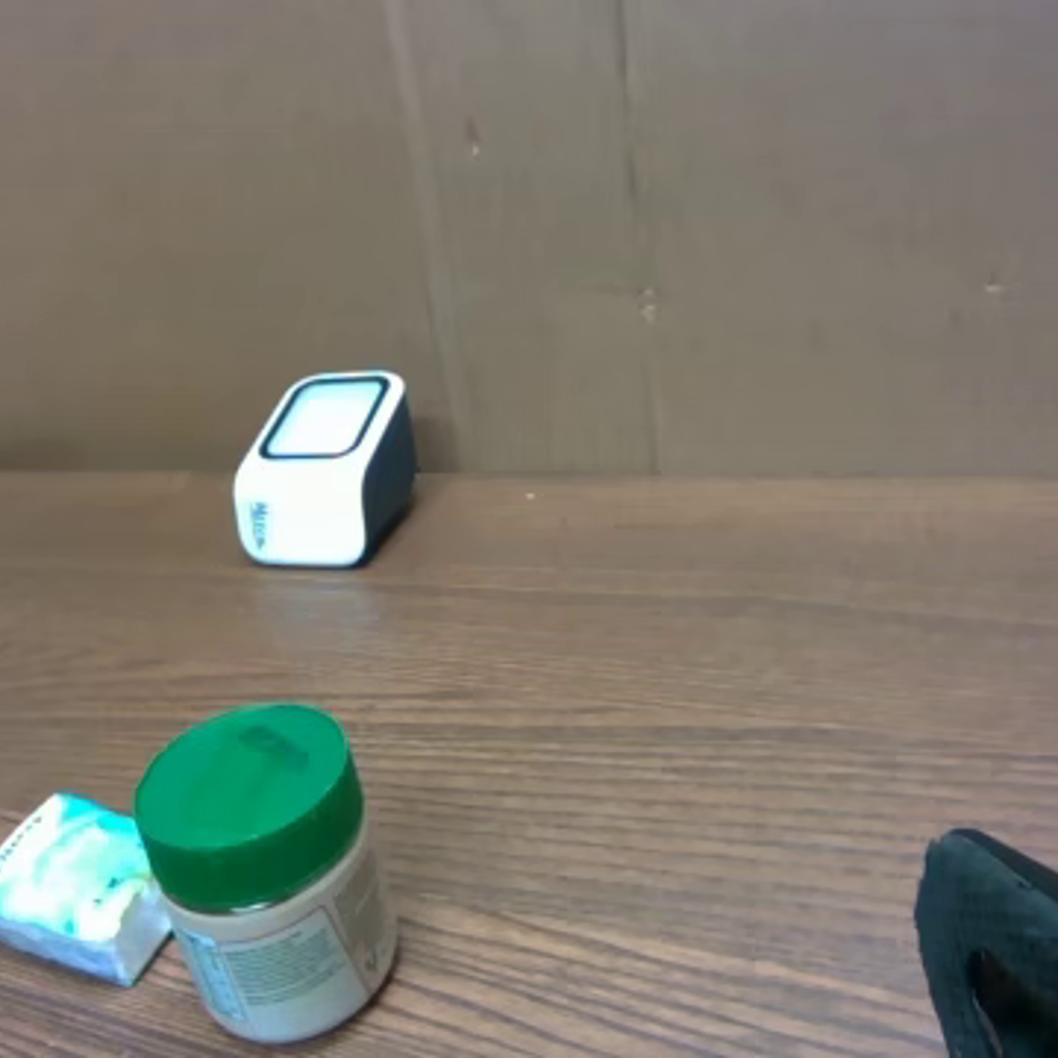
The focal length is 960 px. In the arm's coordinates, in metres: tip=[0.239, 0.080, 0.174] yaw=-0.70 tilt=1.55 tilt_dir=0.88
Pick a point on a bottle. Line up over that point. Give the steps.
Bottle: at (248, 797)
Where the gripper would land: below the image
Gap right in the image ≈ -0.080 m
Gap up in the image ≈ 0.142 m
Image right, in the arm's axes = (cos(yaw), sin(yaw)) = (cos(-0.70), sin(-0.70)) = (0.765, -0.644)
Image up, in the arm's axes = (-sin(yaw), cos(yaw)) = (0.644, 0.765)
Move = gap right * image right + gap up * image up = -0.080 * (0.765, -0.644) + 0.142 * (0.644, 0.765) = (0.030, 0.160) m
New position = tip + move = (0.239, 0.080) + (0.030, 0.160) = (0.269, 0.240) m
Distance to move = sqrt(0.030^2 + 0.160^2) = 0.163 m
Lined up to begin with (within 0.02 m)? 0.163 >= 0.02, so no
